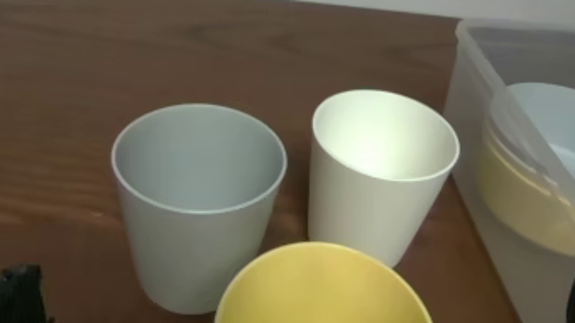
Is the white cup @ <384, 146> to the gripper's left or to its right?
right
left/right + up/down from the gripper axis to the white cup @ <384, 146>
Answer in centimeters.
right 5.1 and down 9.7
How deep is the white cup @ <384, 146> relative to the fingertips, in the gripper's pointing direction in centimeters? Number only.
20.5
